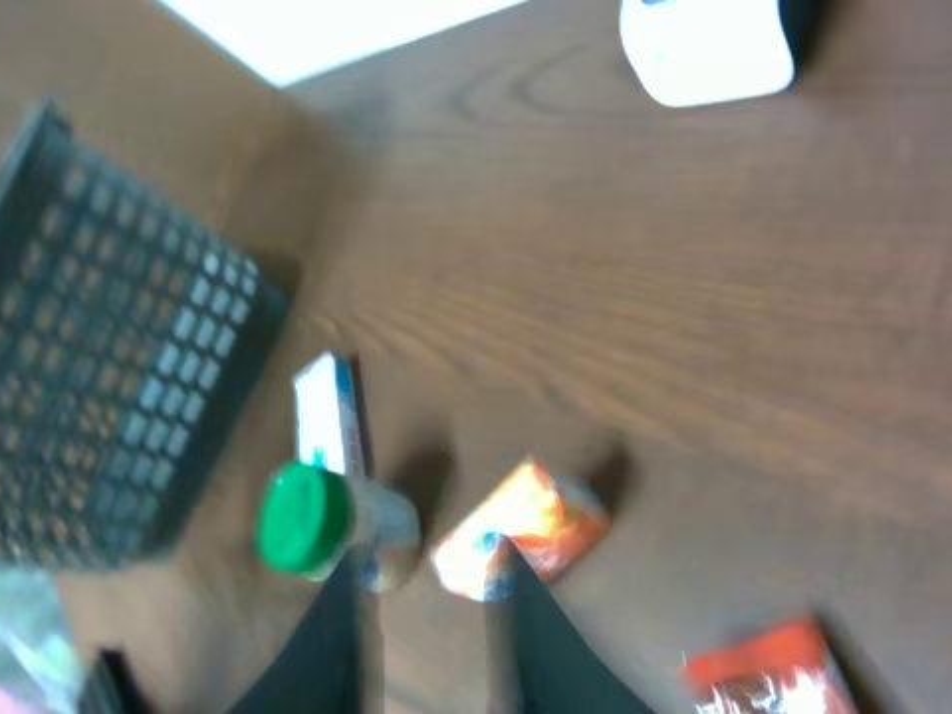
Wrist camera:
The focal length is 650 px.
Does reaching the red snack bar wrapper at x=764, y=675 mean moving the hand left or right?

Right.

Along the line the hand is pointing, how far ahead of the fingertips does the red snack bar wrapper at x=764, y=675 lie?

10.2 centimetres.

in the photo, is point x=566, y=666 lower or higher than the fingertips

Lower.

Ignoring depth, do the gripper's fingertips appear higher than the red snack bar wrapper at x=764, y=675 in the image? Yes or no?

Yes.

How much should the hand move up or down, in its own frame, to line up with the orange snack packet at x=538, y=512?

Down 12.4 centimetres.

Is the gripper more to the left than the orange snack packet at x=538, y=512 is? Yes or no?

Yes.

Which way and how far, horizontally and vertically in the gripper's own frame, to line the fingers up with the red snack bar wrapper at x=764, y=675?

Right 13.4 centimetres; down 14.4 centimetres.

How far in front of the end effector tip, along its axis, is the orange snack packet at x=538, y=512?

17.5 centimetres.

